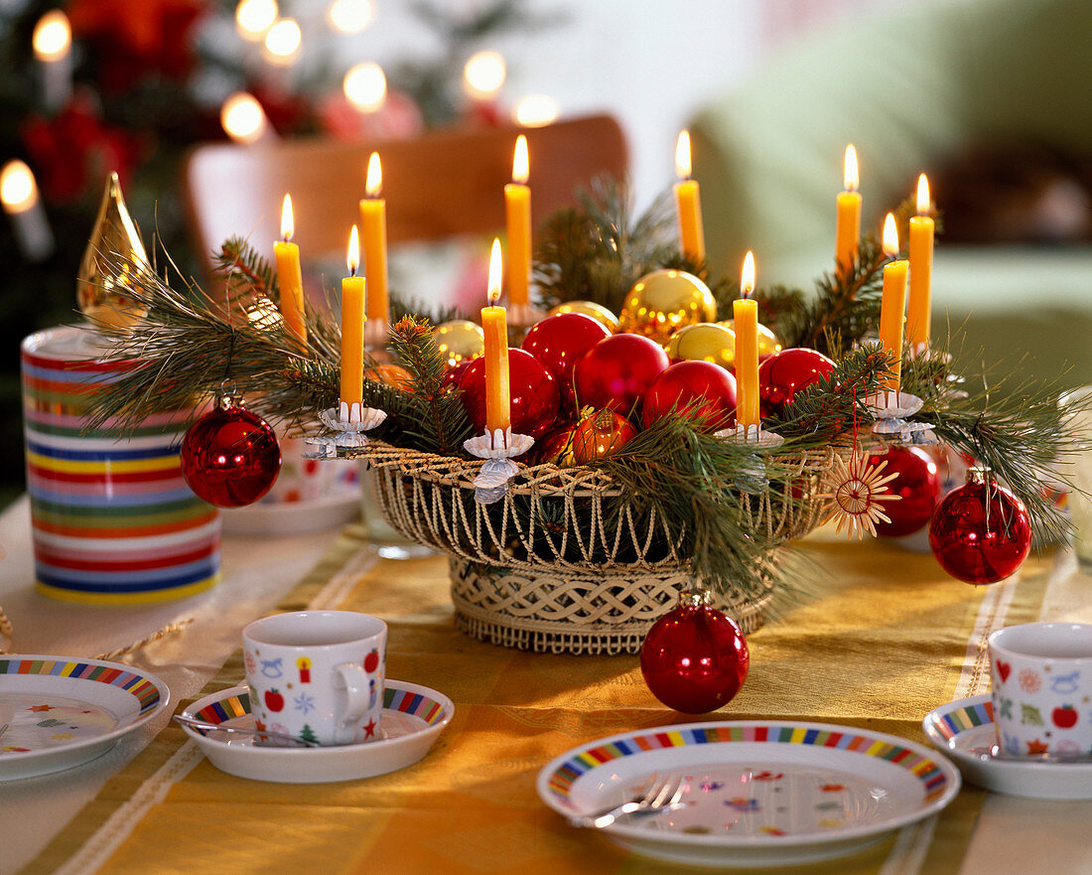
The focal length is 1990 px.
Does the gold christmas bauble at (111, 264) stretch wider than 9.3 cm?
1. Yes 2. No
2
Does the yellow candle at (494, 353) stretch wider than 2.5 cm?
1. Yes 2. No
2
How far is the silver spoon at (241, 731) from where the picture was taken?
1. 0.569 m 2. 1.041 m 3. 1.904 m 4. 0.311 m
2
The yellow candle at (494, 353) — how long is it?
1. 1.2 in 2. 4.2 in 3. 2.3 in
2
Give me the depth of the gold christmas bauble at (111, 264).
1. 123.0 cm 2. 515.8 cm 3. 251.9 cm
1
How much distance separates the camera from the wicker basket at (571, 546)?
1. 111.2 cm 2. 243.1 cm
1
